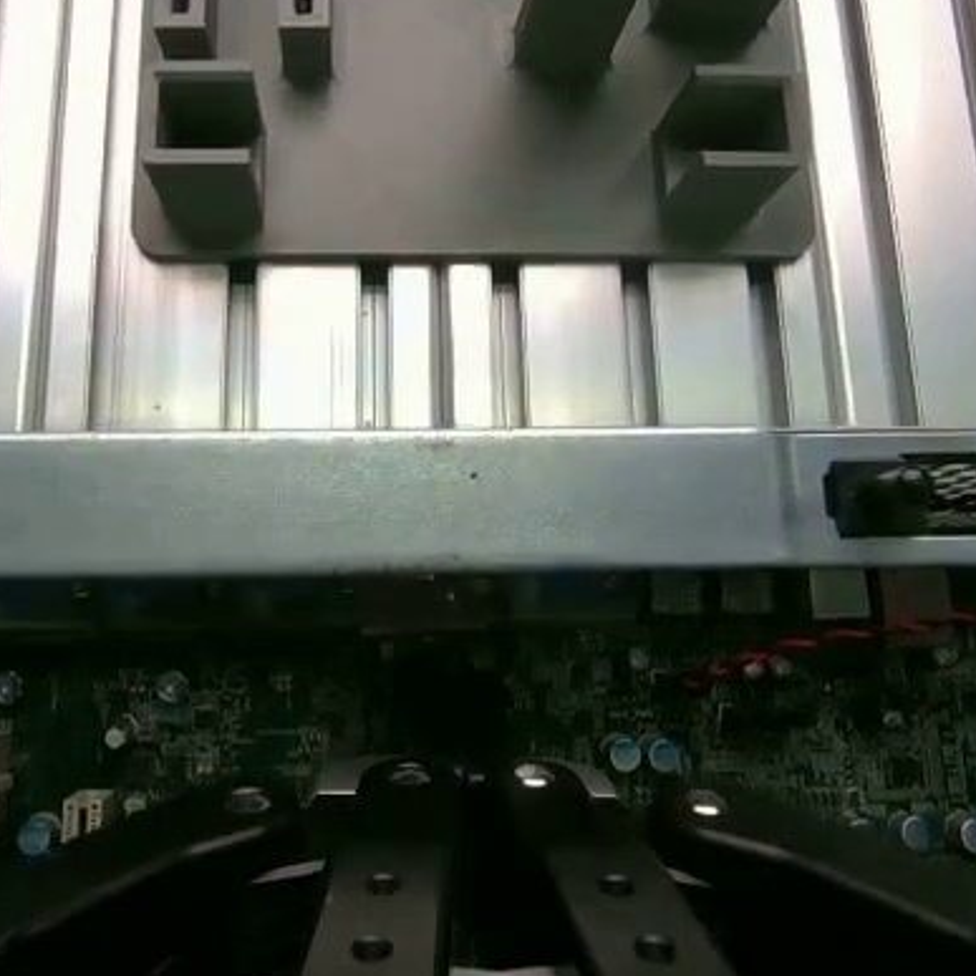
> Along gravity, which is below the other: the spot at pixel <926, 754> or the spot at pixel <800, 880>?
spot at pixel <926, 754>
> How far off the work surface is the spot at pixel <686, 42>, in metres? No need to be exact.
0.00
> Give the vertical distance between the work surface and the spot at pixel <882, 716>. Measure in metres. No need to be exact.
0.02
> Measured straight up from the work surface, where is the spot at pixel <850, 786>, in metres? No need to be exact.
0.02
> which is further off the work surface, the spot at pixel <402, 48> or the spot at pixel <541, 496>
spot at pixel <541, 496>
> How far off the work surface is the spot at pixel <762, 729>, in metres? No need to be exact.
0.02
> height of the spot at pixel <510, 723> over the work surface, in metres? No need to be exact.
0.02
